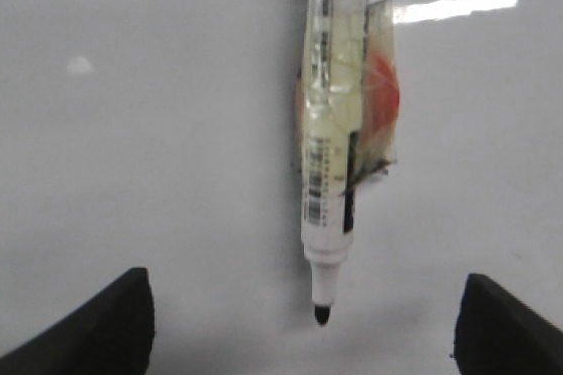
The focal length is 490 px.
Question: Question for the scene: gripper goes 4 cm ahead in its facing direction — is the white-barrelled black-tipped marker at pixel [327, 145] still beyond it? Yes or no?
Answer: No

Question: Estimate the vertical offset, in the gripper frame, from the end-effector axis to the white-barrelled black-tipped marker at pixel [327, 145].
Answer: 3.1 cm up

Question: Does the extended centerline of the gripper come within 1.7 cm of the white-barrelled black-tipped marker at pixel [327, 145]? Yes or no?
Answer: No

